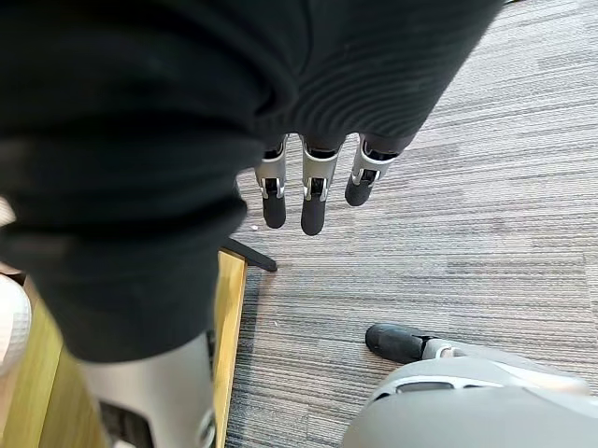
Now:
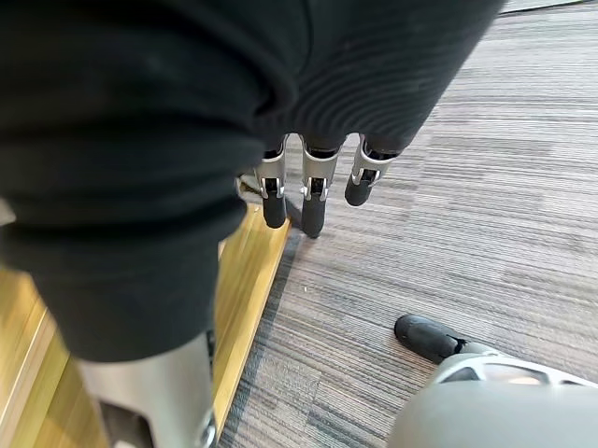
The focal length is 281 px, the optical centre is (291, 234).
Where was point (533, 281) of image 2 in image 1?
[473, 267]
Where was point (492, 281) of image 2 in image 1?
[439, 275]
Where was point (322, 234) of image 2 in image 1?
[281, 266]
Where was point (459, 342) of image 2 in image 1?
[424, 339]
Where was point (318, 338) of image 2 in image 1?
[298, 370]
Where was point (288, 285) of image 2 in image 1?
[258, 323]
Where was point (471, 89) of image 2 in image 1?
hidden
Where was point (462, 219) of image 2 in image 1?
[400, 225]
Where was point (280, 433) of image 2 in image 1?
out of view
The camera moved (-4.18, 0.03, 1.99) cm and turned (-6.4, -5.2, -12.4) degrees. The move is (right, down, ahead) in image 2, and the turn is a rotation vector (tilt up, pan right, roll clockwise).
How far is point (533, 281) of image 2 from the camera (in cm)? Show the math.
Match in image 1: (473, 267)
Lens distortion: small
Without the rotation = (473, 267) rotated by (6.4, 5.2, 12.4) degrees = (499, 280)
Disparity in x = 499 − 533 = -34 px
Pixels from centre = 499 − 291 = 208 px
Depth = (focal length × move right − pixels from centre × move ahead) / disparity = (281 × (-4.18) − 208 × 1.99) / (-34) = (-1174.58 − 413.92) / (-34) = -1588.5 / (-34) = 46.7 cm
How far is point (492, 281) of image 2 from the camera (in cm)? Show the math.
Match in image 1: (439, 275)
Lens distortion: small
Without the rotation = (439, 275) rotated by (6.4, 5.2, 12.4) degrees = (461, 279)
Disparity in x = 461 − 492 = -31 px
Pixels from centre = 461 − 291 = 170 px
Depth = (focal length × move right − pixels from centre × move ahead) / disparity = (281 × (-4.18) − 170 × 1.99) / (-31) = (-1174.58 − 338.3) / (-31) = -1512.88 / (-31) = 48.8 cm
